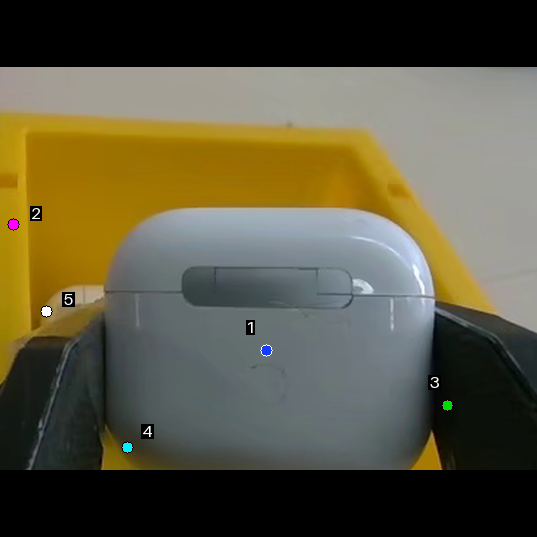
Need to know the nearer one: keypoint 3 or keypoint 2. keypoint 3
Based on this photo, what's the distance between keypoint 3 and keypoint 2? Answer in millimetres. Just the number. 113
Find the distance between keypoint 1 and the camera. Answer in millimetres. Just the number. 86
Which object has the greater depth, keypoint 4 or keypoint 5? keypoint 5
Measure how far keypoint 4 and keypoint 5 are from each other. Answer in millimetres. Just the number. 121
